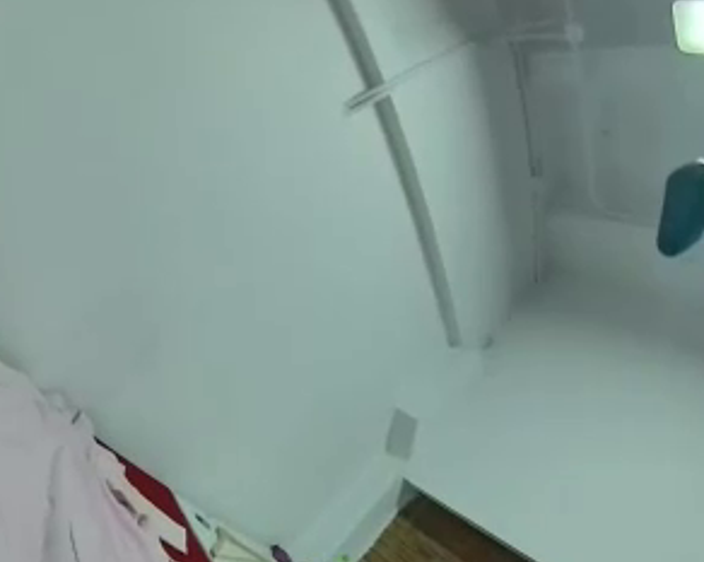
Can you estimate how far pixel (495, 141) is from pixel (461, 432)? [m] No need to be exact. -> 1.38 metres
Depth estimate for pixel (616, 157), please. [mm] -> 1653 millimetres
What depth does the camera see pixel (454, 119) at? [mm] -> 1501 millimetres
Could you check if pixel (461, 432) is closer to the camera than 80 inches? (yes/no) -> Yes
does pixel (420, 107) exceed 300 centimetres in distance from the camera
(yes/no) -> No
